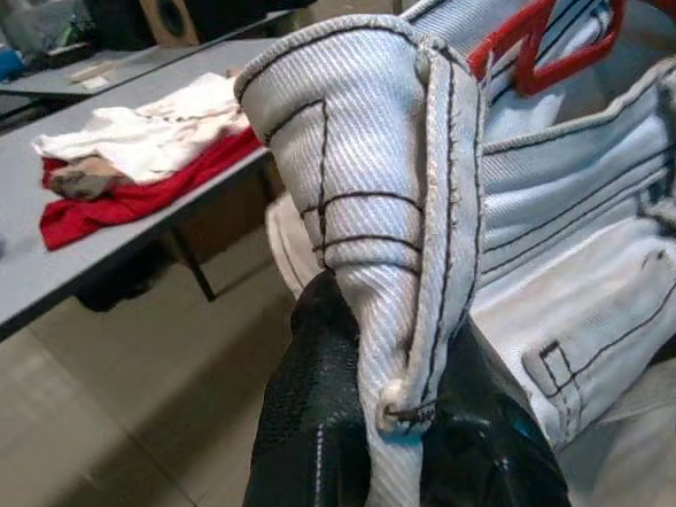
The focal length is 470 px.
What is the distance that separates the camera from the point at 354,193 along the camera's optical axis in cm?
6.3

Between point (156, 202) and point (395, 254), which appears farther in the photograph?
point (156, 202)

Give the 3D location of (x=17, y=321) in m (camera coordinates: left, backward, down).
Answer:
(0.291, -0.419, 0.062)

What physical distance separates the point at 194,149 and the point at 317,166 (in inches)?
22.10

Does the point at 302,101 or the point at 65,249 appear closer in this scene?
the point at 302,101

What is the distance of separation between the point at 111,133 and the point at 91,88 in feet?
1.634

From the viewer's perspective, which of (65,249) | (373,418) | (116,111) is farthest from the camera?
(116,111)

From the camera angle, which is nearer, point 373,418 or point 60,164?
point 373,418

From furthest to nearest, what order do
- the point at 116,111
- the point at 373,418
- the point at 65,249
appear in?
the point at 116,111 > the point at 65,249 > the point at 373,418

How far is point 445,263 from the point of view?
0.060 metres

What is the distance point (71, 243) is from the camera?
49.9 centimetres

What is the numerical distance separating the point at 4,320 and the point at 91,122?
450 mm

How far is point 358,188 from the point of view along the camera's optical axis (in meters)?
0.064

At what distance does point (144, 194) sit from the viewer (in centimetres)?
51.9

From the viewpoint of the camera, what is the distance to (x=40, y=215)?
0.578 m

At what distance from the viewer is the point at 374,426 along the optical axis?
5.7cm

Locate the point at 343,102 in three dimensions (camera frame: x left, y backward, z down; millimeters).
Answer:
(-1, -68, -22)

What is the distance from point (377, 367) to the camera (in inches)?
2.29

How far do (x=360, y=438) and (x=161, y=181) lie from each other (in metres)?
0.559

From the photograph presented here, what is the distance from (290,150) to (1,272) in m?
0.544

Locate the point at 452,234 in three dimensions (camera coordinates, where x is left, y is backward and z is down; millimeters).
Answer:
(-16, -64, -3)

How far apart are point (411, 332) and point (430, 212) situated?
17 mm

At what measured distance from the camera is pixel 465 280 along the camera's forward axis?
0.062m
